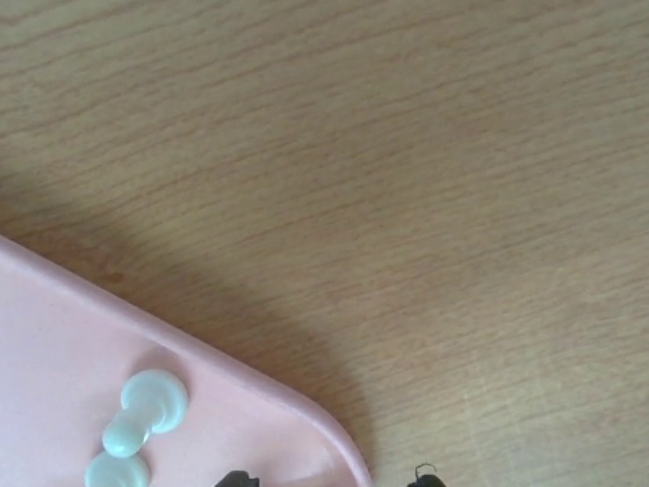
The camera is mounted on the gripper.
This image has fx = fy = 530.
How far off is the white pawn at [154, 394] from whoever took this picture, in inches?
4.9 inches
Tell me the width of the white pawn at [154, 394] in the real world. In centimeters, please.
1.3 centimeters
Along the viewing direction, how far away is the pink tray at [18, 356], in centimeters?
13.0 centimeters
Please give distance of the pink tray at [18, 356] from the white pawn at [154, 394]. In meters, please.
0.037 meters
